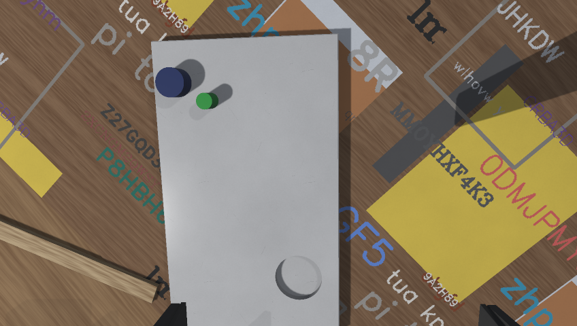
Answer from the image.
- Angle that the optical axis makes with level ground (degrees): 78
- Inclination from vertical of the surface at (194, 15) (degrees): 90
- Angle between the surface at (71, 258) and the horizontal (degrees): 0
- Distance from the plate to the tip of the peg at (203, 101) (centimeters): 1.3
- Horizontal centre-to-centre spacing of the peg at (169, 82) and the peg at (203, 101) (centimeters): 2.3
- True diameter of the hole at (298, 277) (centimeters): 3.1
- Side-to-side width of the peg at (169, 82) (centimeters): 1.8
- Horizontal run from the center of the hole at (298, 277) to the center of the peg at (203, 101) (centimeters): 12.7
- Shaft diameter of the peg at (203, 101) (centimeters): 1.0
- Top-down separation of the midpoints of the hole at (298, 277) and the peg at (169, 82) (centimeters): 14.6
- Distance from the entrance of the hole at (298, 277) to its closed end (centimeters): 0.5
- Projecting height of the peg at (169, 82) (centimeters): 1.3
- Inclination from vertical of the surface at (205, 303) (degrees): 90
